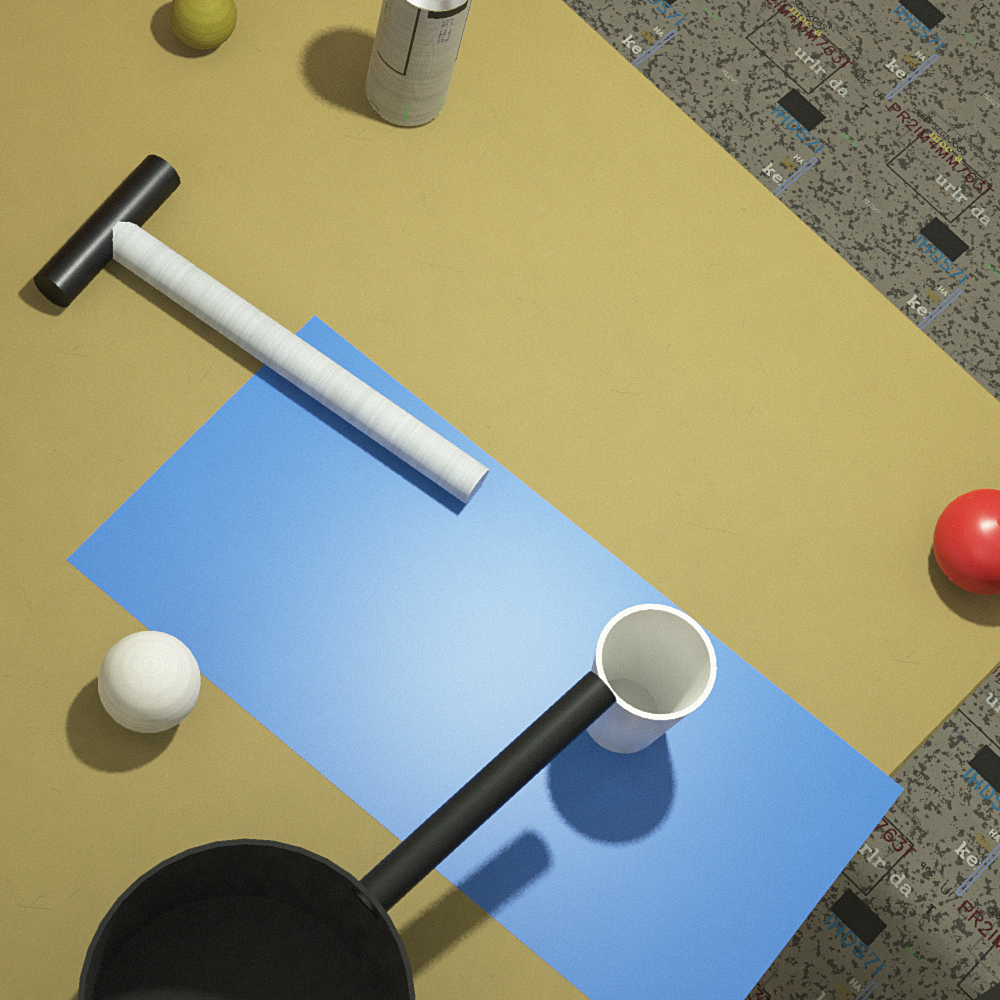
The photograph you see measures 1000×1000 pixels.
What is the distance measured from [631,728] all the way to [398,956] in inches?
7.68

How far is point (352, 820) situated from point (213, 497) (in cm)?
21.2

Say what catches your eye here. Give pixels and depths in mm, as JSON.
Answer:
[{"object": "ball", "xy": [149, 682], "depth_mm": 1327}, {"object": "hammer", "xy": [242, 324], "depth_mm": 1461}]

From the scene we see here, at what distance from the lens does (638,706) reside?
142.4 cm

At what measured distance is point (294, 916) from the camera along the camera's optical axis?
1339 mm

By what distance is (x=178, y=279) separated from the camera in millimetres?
1466

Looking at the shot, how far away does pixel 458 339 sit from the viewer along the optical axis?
1.51 m

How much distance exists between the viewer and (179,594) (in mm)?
1409

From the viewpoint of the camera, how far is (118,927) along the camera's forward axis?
126.9 centimetres

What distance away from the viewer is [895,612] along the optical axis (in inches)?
58.35

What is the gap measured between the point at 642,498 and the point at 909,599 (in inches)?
6.87

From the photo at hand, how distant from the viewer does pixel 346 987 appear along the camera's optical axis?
4.356ft

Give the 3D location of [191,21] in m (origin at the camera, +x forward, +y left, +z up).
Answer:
(1.531, 0.194, 0.301)

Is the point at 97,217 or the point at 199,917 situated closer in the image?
the point at 199,917

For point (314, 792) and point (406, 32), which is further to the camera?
point (406, 32)

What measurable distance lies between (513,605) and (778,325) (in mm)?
267

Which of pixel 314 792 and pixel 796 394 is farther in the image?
pixel 796 394

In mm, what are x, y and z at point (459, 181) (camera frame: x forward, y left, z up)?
(1557, 26, 204)
